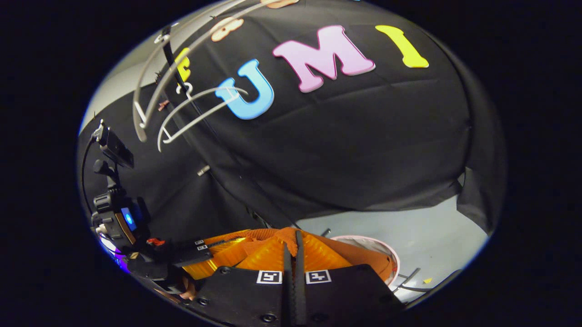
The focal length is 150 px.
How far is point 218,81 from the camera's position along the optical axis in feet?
1.889

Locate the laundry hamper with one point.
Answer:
(386, 243)

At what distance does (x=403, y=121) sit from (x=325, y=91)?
37.7 cm

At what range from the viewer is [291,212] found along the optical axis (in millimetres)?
1204

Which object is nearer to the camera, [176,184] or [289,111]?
[289,111]

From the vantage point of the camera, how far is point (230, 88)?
0.588 meters

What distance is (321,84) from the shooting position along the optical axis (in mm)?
482

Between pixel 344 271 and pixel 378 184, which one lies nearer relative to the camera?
pixel 344 271

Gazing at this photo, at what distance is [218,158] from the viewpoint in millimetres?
927

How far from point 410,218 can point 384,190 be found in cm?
44.8

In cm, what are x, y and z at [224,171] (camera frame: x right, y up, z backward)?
(-49.1, -3.9, -96.7)

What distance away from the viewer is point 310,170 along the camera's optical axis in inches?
32.35

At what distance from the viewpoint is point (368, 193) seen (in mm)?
852

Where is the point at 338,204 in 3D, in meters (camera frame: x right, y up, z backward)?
(0.349, -0.323, -1.036)

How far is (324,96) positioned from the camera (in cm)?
51.8

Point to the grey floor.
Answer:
[427,236]

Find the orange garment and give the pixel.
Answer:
(363,259)

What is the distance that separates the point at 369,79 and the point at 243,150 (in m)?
0.790

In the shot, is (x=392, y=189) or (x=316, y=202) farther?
(x=316, y=202)

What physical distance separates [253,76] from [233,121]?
1.049 ft
